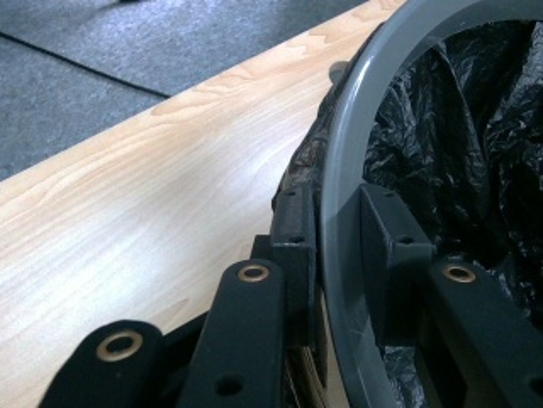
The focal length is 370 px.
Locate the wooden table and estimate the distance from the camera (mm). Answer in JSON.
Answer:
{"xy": [114, 223], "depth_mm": 373}

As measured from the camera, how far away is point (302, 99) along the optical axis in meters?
0.453

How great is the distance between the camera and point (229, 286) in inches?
2.78

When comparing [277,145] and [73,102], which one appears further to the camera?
[73,102]

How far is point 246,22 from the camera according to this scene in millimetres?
1235

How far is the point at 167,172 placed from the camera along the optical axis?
0.398 m

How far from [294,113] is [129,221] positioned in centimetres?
22.1

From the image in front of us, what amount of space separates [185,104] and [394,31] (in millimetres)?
347

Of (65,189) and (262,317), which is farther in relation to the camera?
(65,189)

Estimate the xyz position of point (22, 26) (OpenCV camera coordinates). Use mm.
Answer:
(-715, -513, 1123)

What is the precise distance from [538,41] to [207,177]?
312 mm

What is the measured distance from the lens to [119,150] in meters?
0.400

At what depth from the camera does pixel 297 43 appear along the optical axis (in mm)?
482

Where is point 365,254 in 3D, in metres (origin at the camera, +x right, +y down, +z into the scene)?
(0.023, 0.012, 0.089)

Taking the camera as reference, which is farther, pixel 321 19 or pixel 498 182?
pixel 321 19

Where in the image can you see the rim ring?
(341, 211)

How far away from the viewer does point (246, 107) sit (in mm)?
438

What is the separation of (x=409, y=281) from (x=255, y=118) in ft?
1.251

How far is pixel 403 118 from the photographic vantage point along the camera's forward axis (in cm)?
14.2
